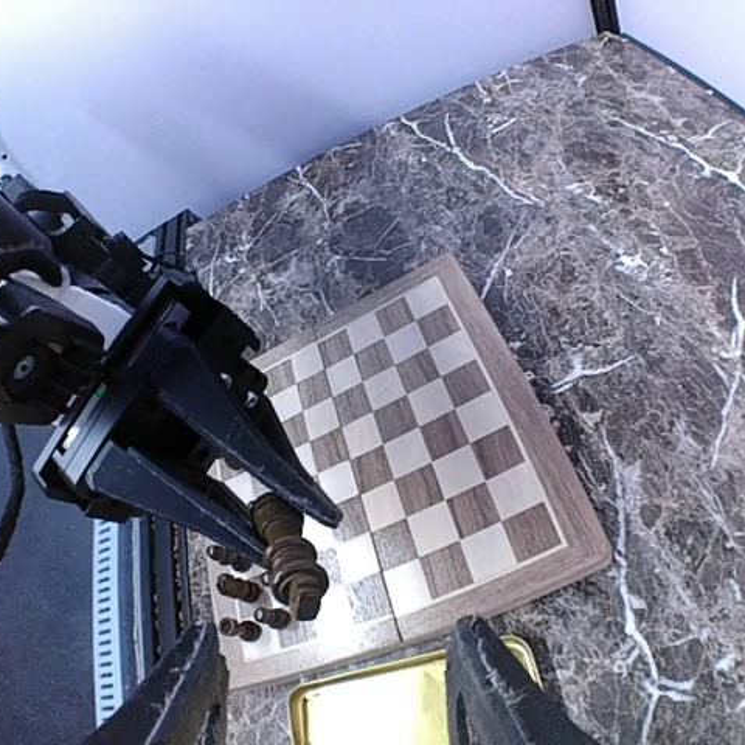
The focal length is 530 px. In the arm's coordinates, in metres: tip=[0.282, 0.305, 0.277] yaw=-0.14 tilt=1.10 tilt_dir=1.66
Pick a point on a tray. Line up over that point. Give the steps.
Tray: pixel (391, 702)
Going straight down, the gripper lands at: (508, 670)
Error right in the picture ≈ -0.080 m
Error up in the picture ≈ -0.015 m
Picture right, in the arm's axes = (cos(yaw), sin(yaw)) = (cos(-0.14), sin(-0.14)) = (0.990, -0.140)
Picture up, in the arm's axes = (-sin(yaw), cos(yaw)) = (0.140, 0.990)
Move = error right × picture right + error up × picture up = -0.080 × (0.990, -0.140) + (-0.015) × (0.140, 0.990) = (-0.081, -0.004) m
Target = tip + move = (0.282, 0.305) + (-0.081, -0.004) = (0.201, 0.301) m
Length of the move = √((-0.081)² + (-0.004)²) = 0.081 m
Lined up before the move (within 0.02 m)? 0.081 ≥ 0.02, so no
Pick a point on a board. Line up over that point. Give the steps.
Board: pixel (405, 404)
Going straight down, the gripper lands at: (508, 670)
Error right in the picture ≈ -0.050 m
Error up in the picture ≈ 0.199 m
Picture right, in the arm's axes = (cos(yaw), sin(yaw)) = (cos(-0.14), sin(-0.14)) = (0.990, -0.140)
Picture up, in the arm's axes = (-sin(yaw), cos(yaw)) = (0.140, 0.990)
Move = error right × picture right + error up × picture up = -0.050 × (0.990, -0.140) + 0.199 × (0.140, 0.990) = (-0.022, 0.204) m
Target = tip + move = (0.282, 0.305) + (-0.022, 0.204) = (0.260, 0.509) m
Length of the move = √((-0.022)² + 0.204²) = 0.205 m
Lined up before the move (within 0.02 m)? 0.205 ≥ 0.02, so no
